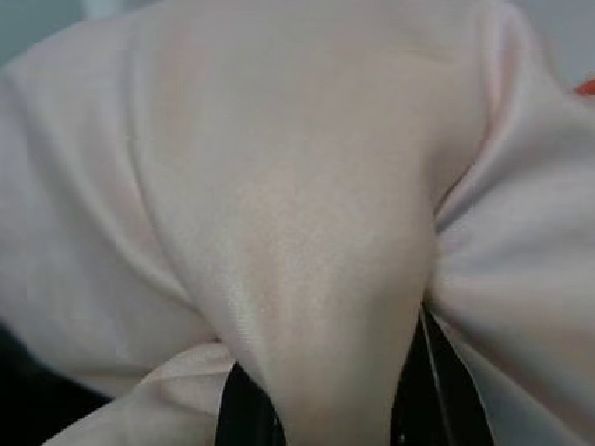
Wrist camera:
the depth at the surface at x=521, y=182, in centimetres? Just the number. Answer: 9.6
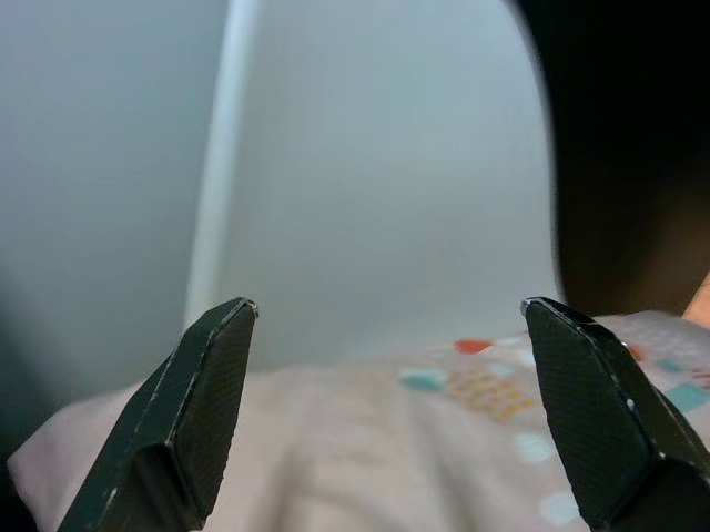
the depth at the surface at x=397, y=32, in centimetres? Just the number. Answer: 34.2
